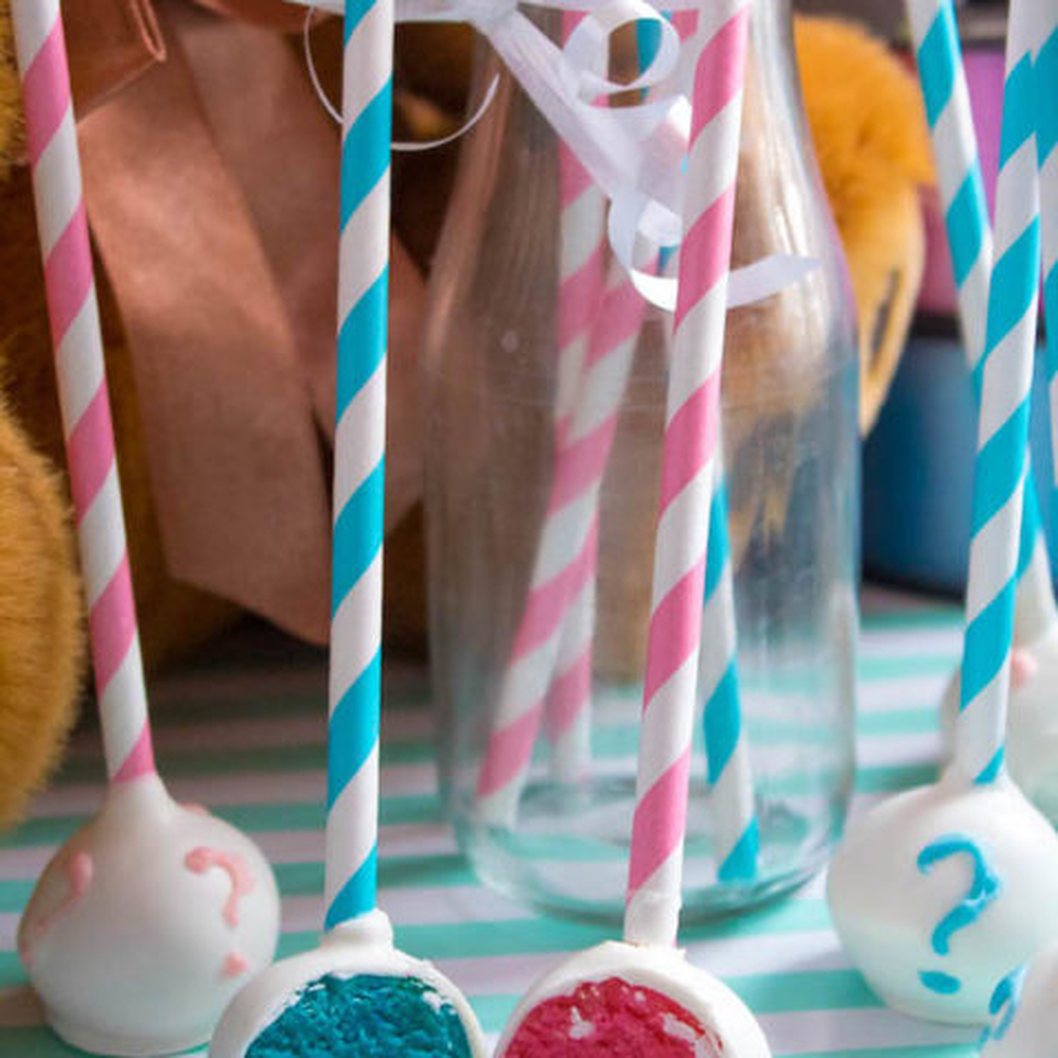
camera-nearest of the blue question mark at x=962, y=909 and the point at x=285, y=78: The blue question mark at x=962, y=909.
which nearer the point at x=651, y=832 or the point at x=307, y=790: The point at x=651, y=832.
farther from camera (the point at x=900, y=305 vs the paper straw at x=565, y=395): The point at x=900, y=305.
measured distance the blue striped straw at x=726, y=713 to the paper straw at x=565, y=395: 6 cm.
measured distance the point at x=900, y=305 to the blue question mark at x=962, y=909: 17 cm.
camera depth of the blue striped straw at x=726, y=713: 42 cm.
